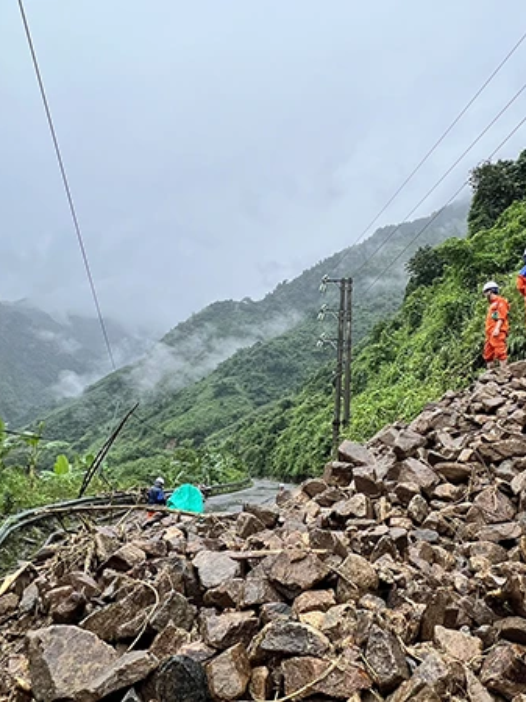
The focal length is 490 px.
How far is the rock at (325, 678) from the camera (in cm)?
184.1
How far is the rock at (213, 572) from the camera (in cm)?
257.8
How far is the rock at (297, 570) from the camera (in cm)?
244.7
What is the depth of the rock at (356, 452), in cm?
498.6
